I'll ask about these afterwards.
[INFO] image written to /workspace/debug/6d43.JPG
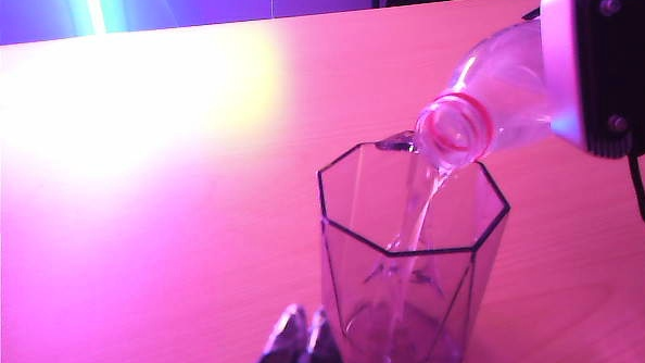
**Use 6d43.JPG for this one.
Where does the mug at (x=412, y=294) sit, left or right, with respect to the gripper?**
Right

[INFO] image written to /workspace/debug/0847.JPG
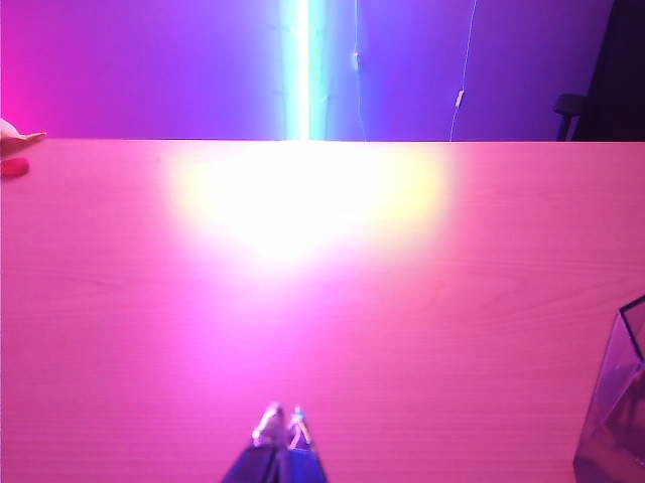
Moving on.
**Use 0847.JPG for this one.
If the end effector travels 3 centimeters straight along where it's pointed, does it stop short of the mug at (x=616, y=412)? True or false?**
True

